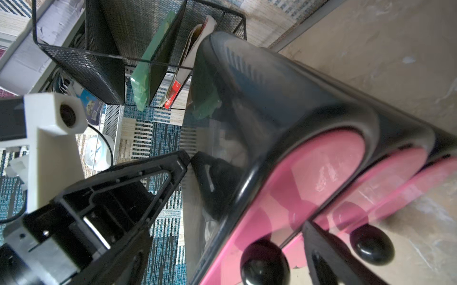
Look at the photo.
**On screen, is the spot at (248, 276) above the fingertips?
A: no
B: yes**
A

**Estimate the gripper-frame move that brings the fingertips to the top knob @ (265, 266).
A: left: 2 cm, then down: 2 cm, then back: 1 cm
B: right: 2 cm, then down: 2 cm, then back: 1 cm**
B

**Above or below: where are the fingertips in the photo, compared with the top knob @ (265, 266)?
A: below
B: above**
B

